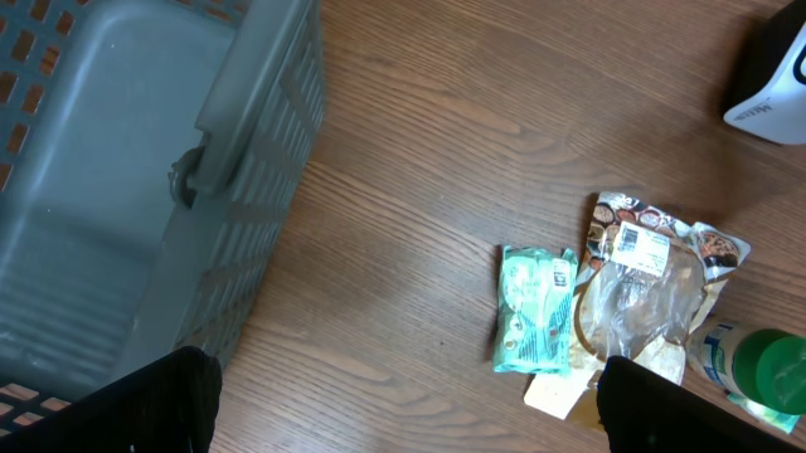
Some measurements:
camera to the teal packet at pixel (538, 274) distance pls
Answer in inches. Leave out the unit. 15.3
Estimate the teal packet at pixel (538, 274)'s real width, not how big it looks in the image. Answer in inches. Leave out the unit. 2.7
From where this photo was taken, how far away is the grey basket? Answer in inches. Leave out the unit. 15.0
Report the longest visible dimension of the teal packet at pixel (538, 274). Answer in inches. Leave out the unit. 4.5
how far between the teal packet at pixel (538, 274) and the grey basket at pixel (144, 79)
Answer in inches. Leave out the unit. 16.3
